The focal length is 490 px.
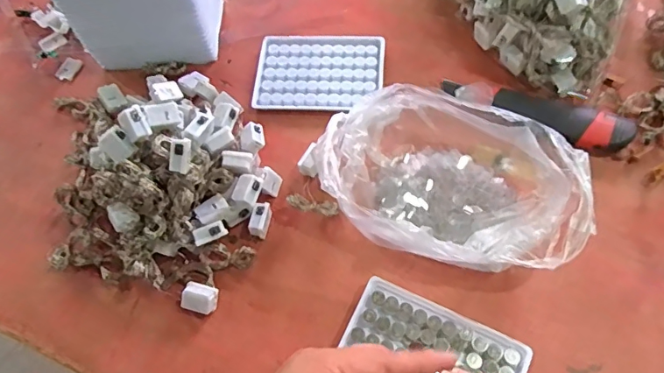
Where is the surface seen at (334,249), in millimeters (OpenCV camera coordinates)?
(2, 54, 420)

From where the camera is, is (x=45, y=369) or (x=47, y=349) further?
(x=45, y=369)

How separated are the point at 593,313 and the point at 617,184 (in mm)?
122

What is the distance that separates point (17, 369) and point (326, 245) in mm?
808

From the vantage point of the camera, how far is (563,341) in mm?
371

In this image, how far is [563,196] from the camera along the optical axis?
0.37 metres

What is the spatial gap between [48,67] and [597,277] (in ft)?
1.90

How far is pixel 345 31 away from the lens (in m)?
0.53

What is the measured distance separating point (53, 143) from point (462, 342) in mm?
430

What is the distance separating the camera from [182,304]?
1.291 ft

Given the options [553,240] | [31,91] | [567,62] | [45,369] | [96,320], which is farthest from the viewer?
[45,369]

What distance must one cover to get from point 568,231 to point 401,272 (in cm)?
13.2

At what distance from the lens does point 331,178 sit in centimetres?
38.7

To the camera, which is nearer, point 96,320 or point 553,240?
point 553,240

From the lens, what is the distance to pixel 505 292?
39.2 centimetres

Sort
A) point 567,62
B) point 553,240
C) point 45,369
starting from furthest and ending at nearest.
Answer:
1. point 45,369
2. point 567,62
3. point 553,240

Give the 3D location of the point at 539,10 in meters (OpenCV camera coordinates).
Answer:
(0.191, -0.162, 0.449)

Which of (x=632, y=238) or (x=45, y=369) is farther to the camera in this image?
(x=45, y=369)

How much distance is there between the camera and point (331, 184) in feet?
1.26

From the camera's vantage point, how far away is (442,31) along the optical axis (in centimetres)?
51.9

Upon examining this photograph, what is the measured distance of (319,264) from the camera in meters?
0.41

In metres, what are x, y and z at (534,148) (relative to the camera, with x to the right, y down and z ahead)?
(0.165, -0.031, 0.395)

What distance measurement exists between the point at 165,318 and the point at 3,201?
0.21m
